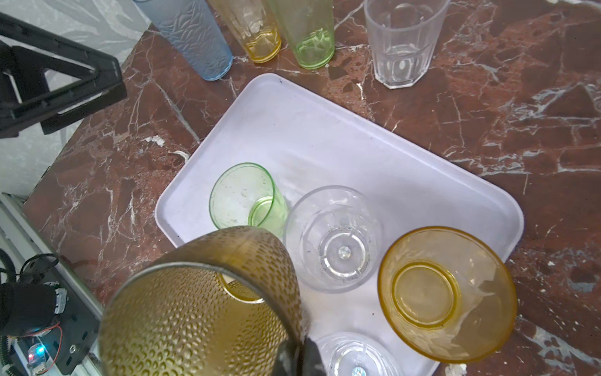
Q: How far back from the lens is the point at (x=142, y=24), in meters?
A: 0.641 meters
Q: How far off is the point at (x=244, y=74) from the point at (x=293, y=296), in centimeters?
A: 41.3 centimeters
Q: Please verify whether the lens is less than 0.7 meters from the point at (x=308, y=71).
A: yes
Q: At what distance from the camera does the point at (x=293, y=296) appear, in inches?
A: 4.0 inches
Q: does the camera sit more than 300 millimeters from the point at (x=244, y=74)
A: yes
